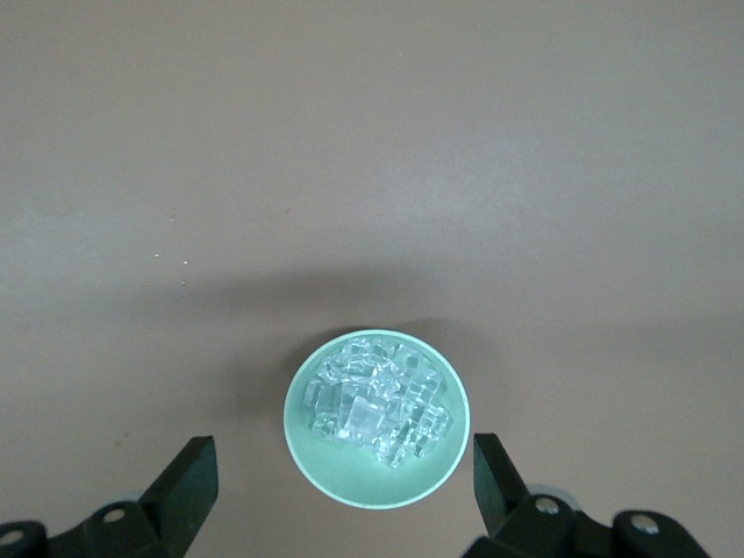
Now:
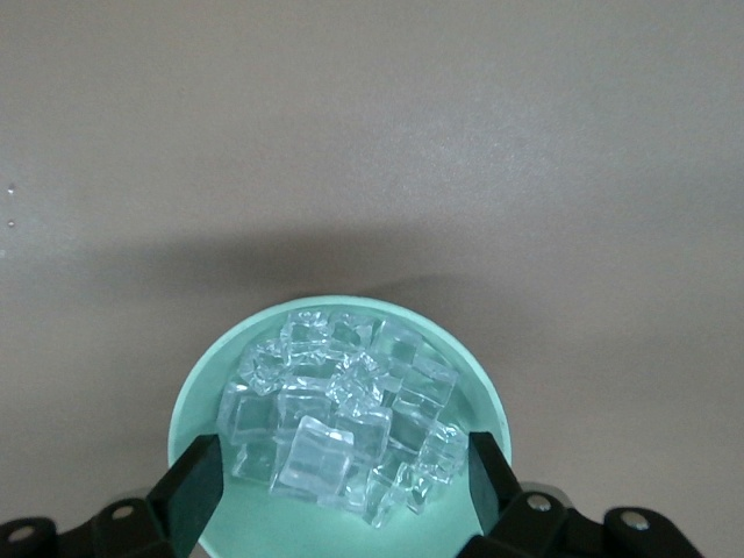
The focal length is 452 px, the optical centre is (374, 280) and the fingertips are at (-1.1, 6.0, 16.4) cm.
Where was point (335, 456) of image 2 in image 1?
[372, 420]
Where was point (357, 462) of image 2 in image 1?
[384, 424]
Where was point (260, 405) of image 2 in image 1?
[330, 390]
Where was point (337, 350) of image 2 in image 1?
[374, 360]
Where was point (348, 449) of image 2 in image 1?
[380, 413]
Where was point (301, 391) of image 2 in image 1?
[353, 382]
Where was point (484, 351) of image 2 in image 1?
[459, 364]
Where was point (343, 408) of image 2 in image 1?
[378, 392]
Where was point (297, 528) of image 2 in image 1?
[347, 467]
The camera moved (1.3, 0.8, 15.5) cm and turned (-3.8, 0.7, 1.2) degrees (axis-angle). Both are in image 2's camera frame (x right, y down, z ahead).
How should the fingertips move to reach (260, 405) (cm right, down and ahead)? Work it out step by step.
Match in image 1: (330, 390)
Lens distortion: small
With the camera's turn undone = (330, 390) rotated by (3.8, -0.7, -1.2) degrees = (327, 360)
Parallax in x = 327 − 260 = 67 px
Pixels from centre = 327 − 374 = -47 px
Depth = (focal length × move right − pixels from centre × move ahead) / parallax = (452 × 1.3 − (-47) × 15.5) / 67 = (587.6 − (-728.5)) / 67 = 1316.1 / 67 = 19.6 cm
Right of the camera = (x − centre x) × depth / focal length = (260 − 374) × 19.6 / 452 = -4.9 cm
Down from the camera = (y − centre y) × depth / focal length = (405 − 280) × 19.6 / 452 = 5.4 cm
Offset = (right, down, depth) − fingertips = (-4.9, 5.4, 19.6) − (-1.1, 6.0, 16.4) = (-3.8, -0.6, 3.2) cm
Would the fingertips close on that exact spot? no
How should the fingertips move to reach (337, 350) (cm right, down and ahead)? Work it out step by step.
Match in image 1: (374, 360)
Lens distortion: small
With the camera's turn undone = (374, 360) rotated by (3.8, -0.7, -1.2) degrees = (370, 329)
Parallax in x = 370 − 337 = 33 px
Pixels from centre = 370 − 374 = -4 px
Depth = (focal length × move right − pixels from centre × move ahead) / parallax = (452 × 1.3 − (-4) × 15.5) / 33 = (587.6 − (-62)) / 33 = 649.6 / 33 = 19.7 cm
Right of the camera = (x − centre x) × depth / focal length = (337 − 374) × 19.7 / 452 = -1.6 cm
Down from the camera = (y − centre y) × depth / focal length = (350 − 280) × 19.7 / 452 = 3.1 cm
Offset = (right, down, depth) − fingertips = (-1.6, 3.1, 19.7) − (-1.1, 6.0, 16.4) = (-0.5, -2.9, 3.3) cm
Would the fingertips close on that exact spot? no
